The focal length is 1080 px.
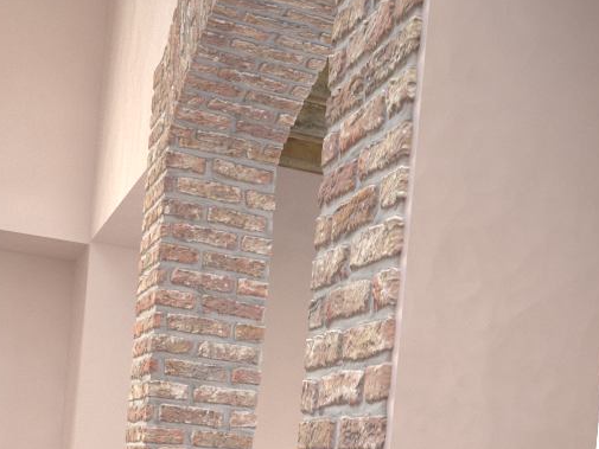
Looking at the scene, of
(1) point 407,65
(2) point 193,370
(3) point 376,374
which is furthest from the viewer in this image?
(2) point 193,370

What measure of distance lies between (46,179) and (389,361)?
184 inches

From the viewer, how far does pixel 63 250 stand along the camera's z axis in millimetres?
6445

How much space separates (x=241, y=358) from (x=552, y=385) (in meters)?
2.23

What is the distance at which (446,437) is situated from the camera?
171cm

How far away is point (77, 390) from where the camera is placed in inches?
235

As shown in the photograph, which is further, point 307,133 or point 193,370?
point 307,133

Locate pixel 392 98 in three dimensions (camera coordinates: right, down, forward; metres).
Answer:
(0.15, -0.20, 1.88)

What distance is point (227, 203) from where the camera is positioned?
4.00m

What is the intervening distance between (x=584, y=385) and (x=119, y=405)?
14.7ft

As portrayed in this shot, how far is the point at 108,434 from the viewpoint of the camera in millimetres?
5917

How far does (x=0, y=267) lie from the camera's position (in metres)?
6.66

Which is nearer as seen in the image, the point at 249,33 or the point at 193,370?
the point at 249,33

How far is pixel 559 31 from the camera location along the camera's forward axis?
1891 mm

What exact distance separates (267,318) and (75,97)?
152 cm

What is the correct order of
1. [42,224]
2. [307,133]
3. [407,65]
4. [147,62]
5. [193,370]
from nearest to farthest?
[407,65]
[193,370]
[147,62]
[307,133]
[42,224]

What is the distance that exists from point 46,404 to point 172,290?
3.03m

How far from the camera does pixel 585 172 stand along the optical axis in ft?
6.12

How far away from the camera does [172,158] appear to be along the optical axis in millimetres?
3963

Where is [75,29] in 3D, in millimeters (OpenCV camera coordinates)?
(-1163, -975, 6352)

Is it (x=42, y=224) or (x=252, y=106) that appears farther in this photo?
(x=42, y=224)

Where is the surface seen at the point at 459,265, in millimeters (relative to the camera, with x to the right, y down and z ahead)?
(256, 63, 1764)

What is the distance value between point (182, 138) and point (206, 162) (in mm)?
114
